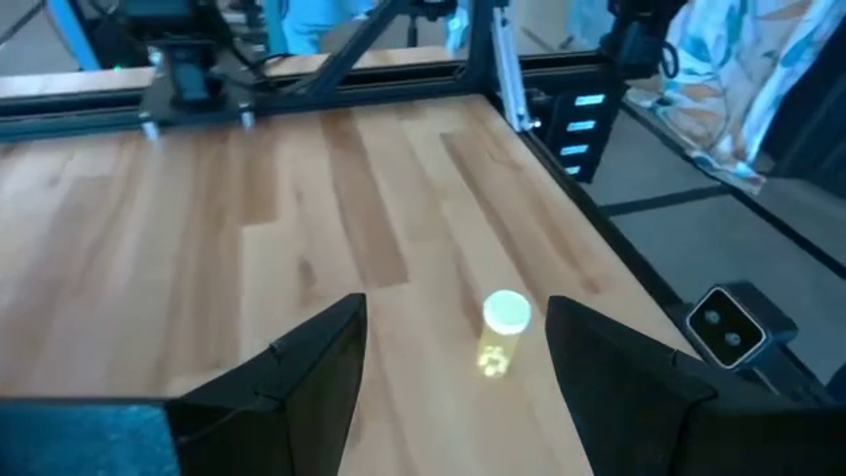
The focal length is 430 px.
The small yellow bottle located at (502, 329): offset from the fingertips, in the hand frame (centimetres)? Tell me briefly.
Answer: Roughly 3.5 cm right, 7.9 cm down and 12.2 cm forward.
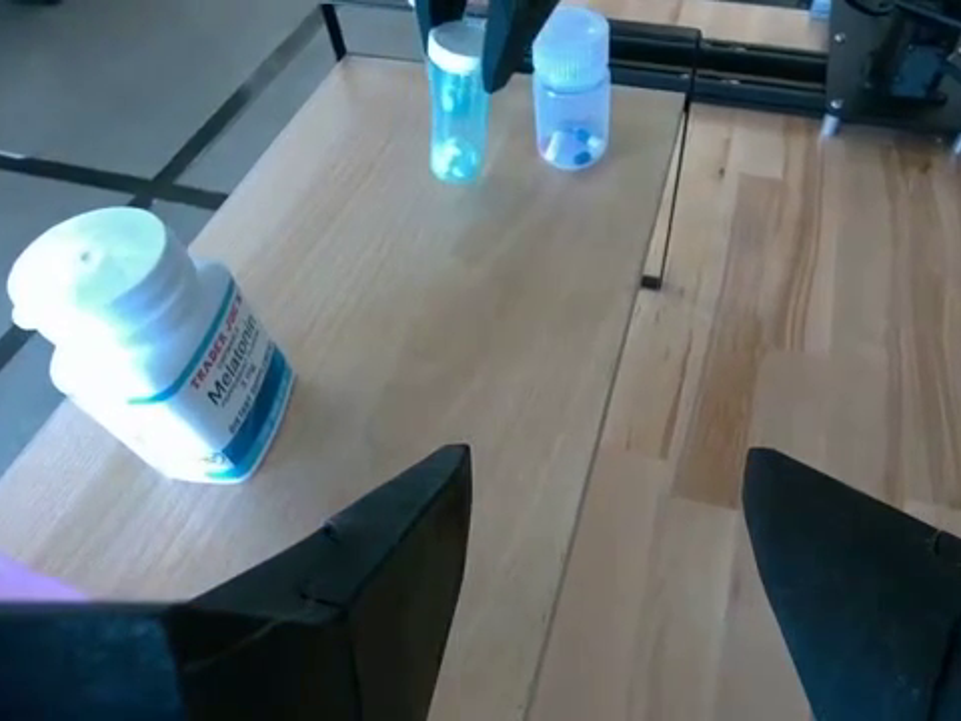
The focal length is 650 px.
The larger white labelled bottle: offset from the fingertips, in the hand frame (centimetres)? Tell me briefly.
Answer: Roughly 11.9 cm left, 0.2 cm up and 6.2 cm forward.
